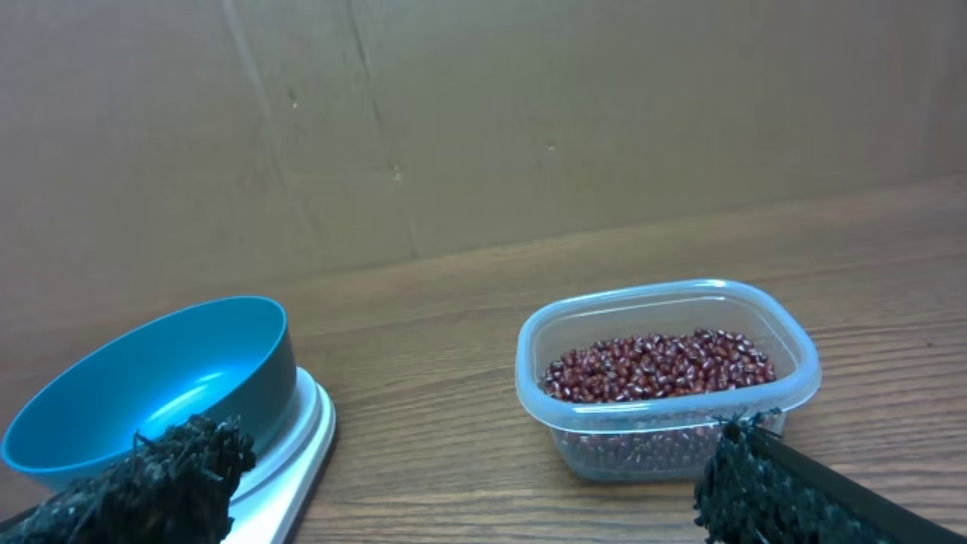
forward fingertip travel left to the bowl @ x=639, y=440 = 121 mm
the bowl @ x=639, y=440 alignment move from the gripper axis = Right: 82 mm, down: 113 mm
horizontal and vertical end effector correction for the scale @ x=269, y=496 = Left: 133 mm, down: 186 mm
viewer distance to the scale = 306 mm
